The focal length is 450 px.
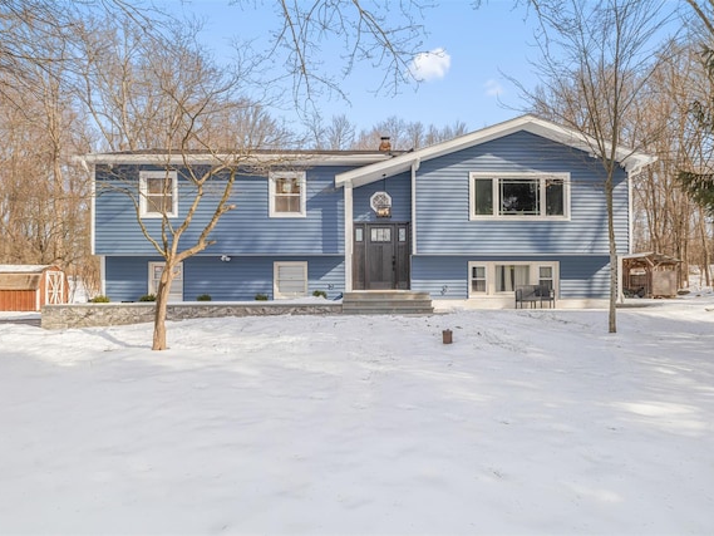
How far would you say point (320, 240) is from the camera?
13.6 meters

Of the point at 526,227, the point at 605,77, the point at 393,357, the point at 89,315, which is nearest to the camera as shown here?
the point at 393,357

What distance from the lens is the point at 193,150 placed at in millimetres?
12857

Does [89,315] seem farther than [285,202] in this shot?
No

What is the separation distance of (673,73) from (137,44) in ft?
70.2

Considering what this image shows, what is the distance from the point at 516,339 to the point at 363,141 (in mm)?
28363

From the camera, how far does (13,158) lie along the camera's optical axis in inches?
864

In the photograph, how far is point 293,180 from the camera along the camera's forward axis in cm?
1372

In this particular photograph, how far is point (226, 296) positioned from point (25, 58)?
34.3 feet

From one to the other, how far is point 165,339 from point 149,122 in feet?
17.2

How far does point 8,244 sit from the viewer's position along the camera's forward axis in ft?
68.9

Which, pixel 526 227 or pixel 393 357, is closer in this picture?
pixel 393 357

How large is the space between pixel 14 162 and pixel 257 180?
16149mm

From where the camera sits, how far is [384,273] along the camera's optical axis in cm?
1420

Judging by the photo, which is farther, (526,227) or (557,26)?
(526,227)

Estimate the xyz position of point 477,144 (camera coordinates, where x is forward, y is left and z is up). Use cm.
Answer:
(1342, -358, 365)

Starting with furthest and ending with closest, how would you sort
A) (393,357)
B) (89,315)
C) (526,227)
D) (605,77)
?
(526,227)
(89,315)
(605,77)
(393,357)

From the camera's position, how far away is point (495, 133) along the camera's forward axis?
13230 mm

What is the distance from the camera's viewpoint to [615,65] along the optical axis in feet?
29.1

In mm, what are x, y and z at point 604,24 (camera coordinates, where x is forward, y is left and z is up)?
(8922, -4905, 4826)

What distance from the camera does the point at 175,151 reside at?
12.6m

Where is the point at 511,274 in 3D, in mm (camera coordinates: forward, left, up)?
(13986, -4790, -196)

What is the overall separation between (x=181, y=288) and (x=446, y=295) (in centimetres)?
808
